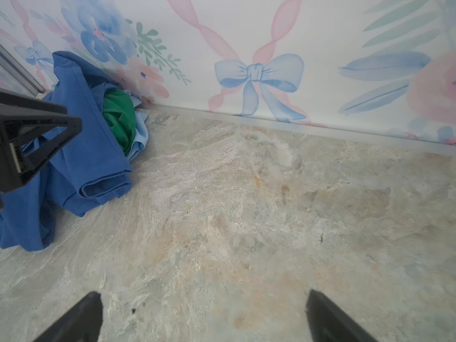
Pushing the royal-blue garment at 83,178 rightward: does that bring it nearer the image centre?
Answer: yes
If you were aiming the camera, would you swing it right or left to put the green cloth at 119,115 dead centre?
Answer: left
